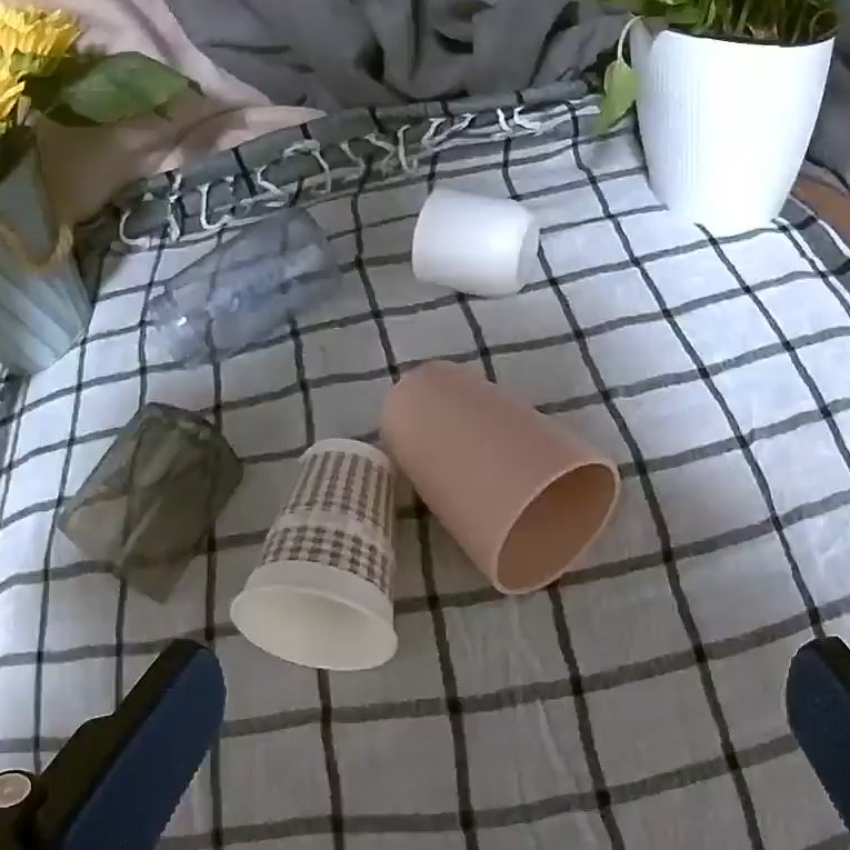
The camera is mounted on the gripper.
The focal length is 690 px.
If a lamp at the camera lit two equally pale objects, which would get more light, the checked paper cup at (317, 603) or the white cup at (471, 242)? Return JSON.
Answer:
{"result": "the checked paper cup"}
If this photo were mirrored horizontally, would the white cup at (471, 242) appear to the right or left of the checked paper cup at (317, 603)? Return JSON.
Answer:
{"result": "left"}
